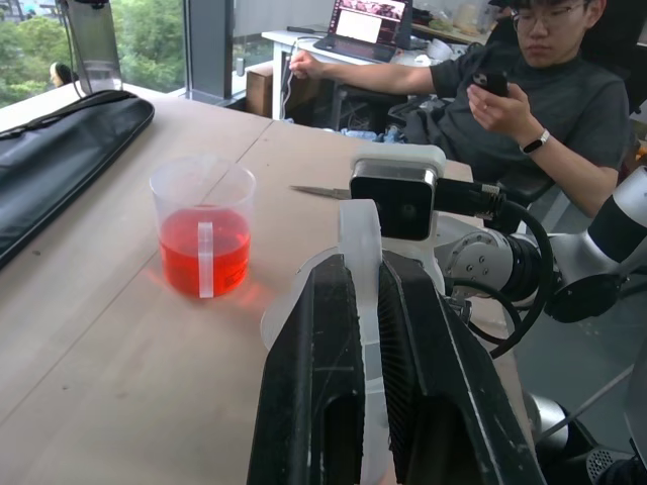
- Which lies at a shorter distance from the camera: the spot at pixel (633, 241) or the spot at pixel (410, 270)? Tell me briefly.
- The spot at pixel (410, 270) is the nearer one.
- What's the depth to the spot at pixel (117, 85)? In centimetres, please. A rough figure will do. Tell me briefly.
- Depth: 64 cm.
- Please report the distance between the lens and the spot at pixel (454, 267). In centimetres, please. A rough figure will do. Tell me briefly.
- The camera is 29 cm from the spot at pixel (454, 267).
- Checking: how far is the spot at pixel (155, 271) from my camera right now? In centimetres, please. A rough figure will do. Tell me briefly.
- It's about 37 cm away.
